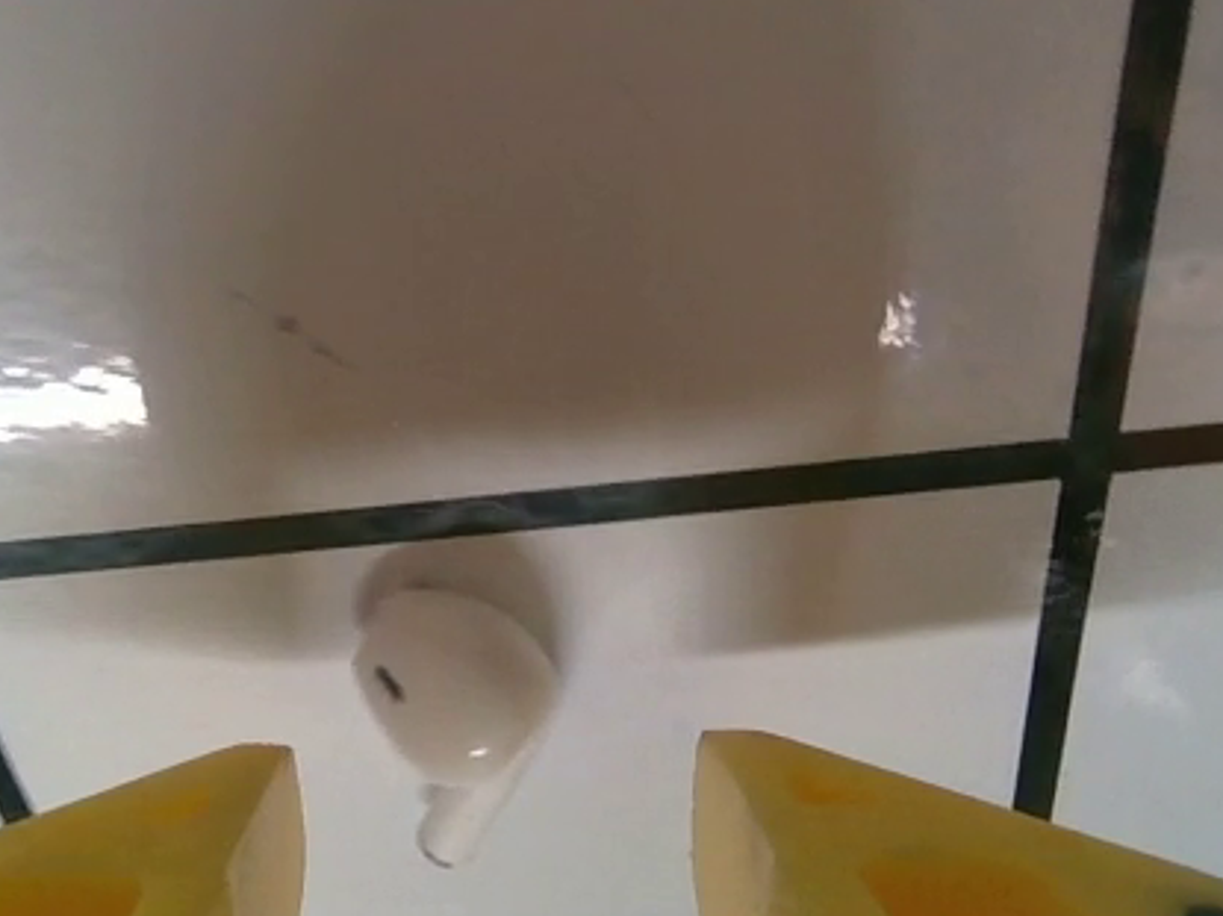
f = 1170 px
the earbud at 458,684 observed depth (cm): 10
